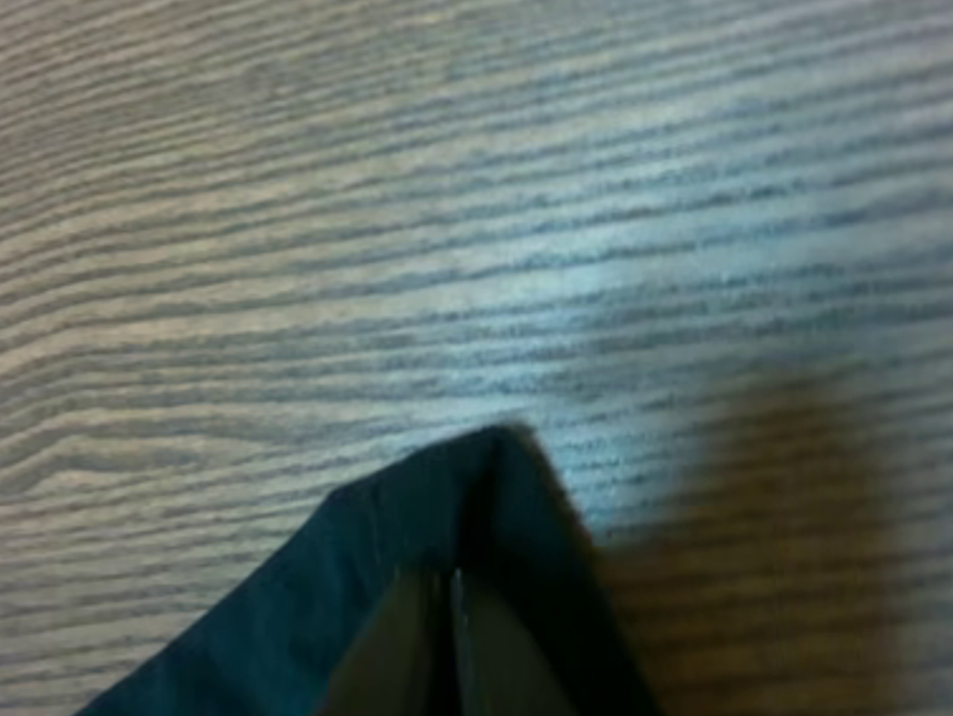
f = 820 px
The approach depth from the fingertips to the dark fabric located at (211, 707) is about 0.015 metres.
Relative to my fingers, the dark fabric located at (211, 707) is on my left.
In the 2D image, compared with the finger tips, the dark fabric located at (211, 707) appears lower.
